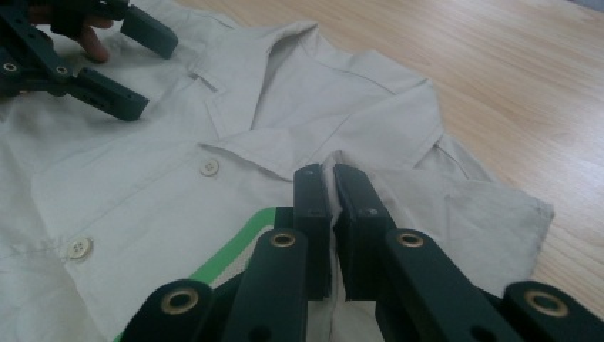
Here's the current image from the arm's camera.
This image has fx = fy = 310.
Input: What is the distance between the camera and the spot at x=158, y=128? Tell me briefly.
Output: It's roughly 8.0 inches from the lens.
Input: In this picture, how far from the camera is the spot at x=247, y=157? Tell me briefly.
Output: Around 6.8 inches.
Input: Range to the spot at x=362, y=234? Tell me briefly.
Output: Estimated at 3.0 inches.
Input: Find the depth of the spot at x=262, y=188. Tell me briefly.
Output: Estimated at 6.6 inches.
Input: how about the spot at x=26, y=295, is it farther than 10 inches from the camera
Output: No.
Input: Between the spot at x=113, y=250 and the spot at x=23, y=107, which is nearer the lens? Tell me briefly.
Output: Should be the spot at x=113, y=250.
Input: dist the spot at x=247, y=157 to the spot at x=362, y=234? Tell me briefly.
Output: Straight line: 4.3 inches.
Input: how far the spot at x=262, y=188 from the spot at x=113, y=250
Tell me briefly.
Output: It comes to 3.1 inches.
